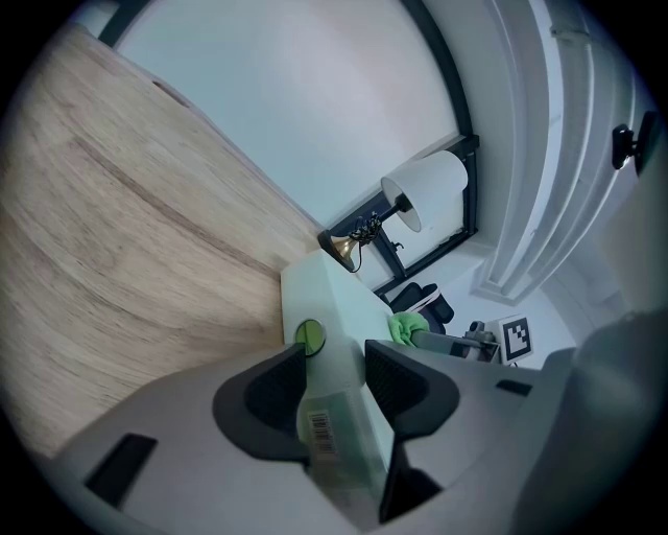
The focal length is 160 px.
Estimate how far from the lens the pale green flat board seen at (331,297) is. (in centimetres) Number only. 11.8
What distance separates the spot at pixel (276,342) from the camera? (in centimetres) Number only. 12.0
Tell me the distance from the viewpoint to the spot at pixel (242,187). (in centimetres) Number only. 21.1
